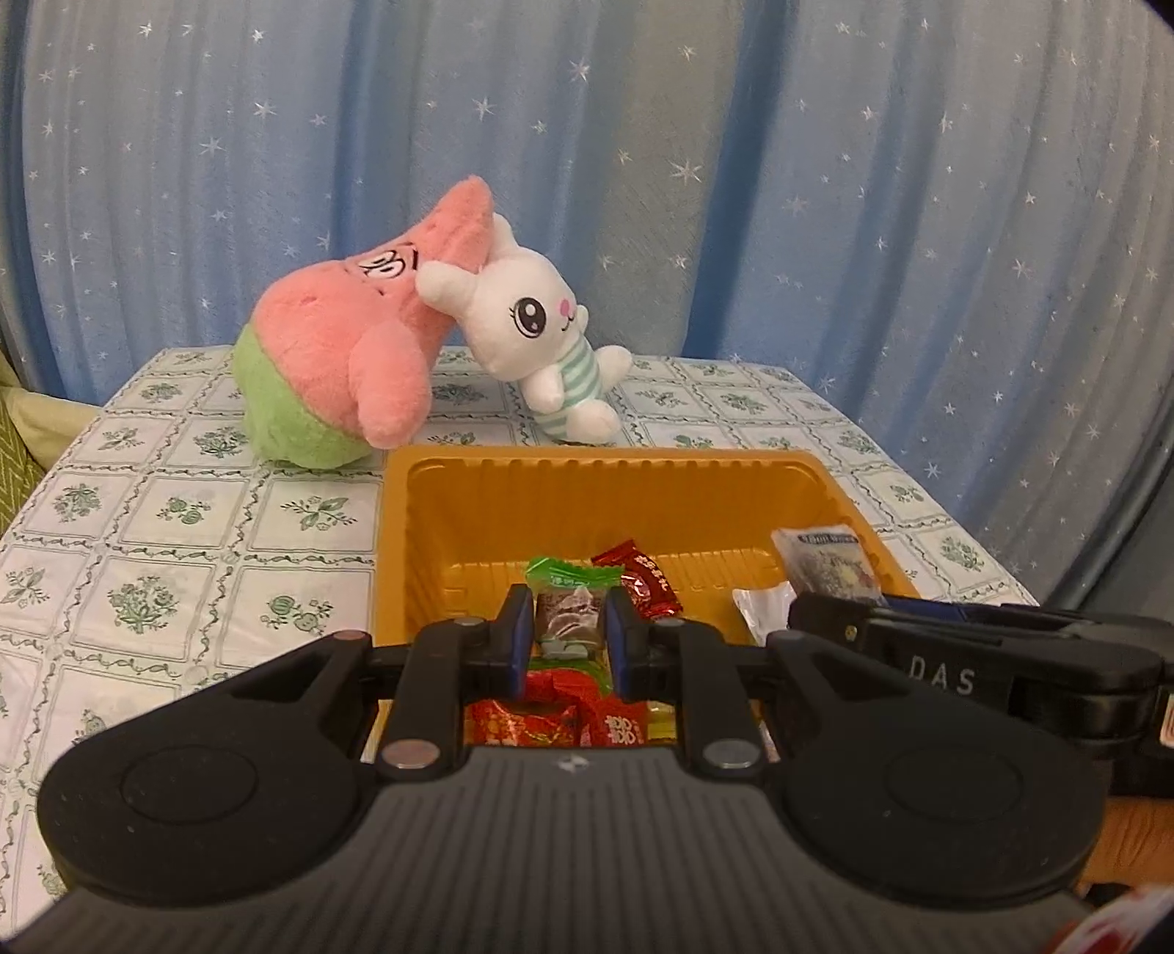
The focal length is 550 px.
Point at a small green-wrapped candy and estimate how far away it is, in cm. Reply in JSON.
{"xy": [566, 610], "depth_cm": 13.6}
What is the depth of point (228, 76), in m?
0.48
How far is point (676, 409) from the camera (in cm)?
52.8
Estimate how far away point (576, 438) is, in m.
0.42
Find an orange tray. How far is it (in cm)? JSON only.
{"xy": [616, 470], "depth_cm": 30.9}
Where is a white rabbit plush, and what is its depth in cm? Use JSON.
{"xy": [535, 344], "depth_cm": 38.1}
